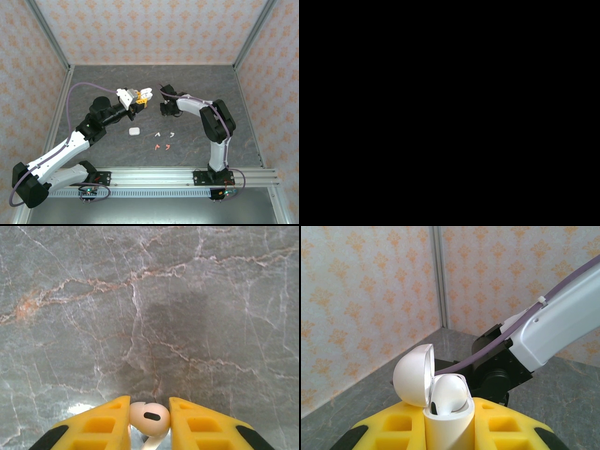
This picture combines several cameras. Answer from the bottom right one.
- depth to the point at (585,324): 192 millimeters
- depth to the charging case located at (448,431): 65 millimeters
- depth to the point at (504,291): 709 millimeters
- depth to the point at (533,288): 641 millimeters
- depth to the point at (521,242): 602 millimeters
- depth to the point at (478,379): 228 millimeters
